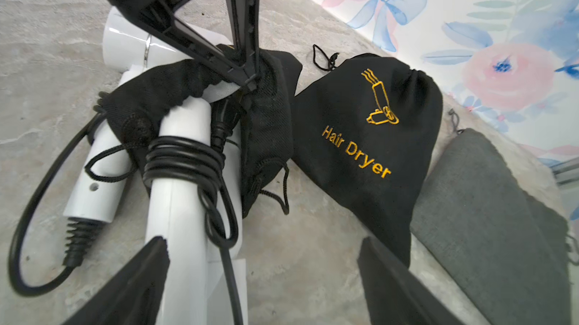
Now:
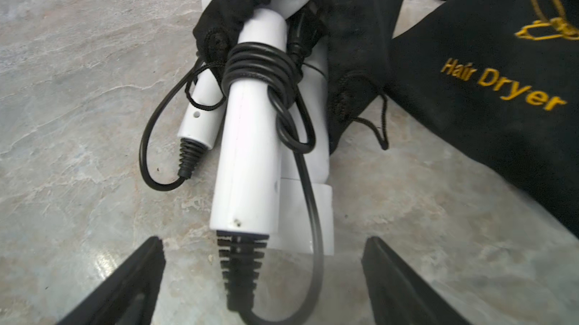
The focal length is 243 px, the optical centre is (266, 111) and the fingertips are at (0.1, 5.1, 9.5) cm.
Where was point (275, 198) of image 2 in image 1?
[205, 301]
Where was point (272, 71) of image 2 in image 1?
[201, 171]
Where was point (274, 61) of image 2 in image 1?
[203, 159]
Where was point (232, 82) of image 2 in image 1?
[158, 179]
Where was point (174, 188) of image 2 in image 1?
[57, 286]
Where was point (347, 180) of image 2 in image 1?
[253, 237]
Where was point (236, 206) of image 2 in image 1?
out of view
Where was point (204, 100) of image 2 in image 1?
[106, 170]
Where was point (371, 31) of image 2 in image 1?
[284, 127]
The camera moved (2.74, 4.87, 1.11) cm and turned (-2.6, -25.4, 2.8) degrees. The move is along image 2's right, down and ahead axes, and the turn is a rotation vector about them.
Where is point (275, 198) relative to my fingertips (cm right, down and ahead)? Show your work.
In image 1: (205, 301)
Lens distortion: small, but non-square pixels can throw off triangulation
Estimated depth ≈ 12.3 cm
Right of the camera ≈ 0.4 cm
Down from the camera ≈ 4.1 cm
Offset = (right, down, depth) - fingertips = (0.4, 4.1, 12.3) - (0.1, 5.1, 9.5) = (0.3, -1.0, 2.8) cm
Between the fingers? no
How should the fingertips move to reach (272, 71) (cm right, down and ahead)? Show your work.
In image 1: (201, 171)
Lens distortion: small, but non-square pixels can throw off triangulation
Estimated depth ≈ 13.4 cm
Right of the camera = (x - centre x) × depth / focal length = (272 - 266) × 13.4 / 243 = 0.3 cm
Down from the camera = (y - centre y) × depth / focal length = (71 - 111) × 13.4 / 243 = -2.2 cm
Offset = (right, down, depth) - fingertips = (0.3, -2.2, 13.4) - (0.1, 5.1, 9.5) = (0.2, -7.3, 3.9) cm
Between the fingers? no
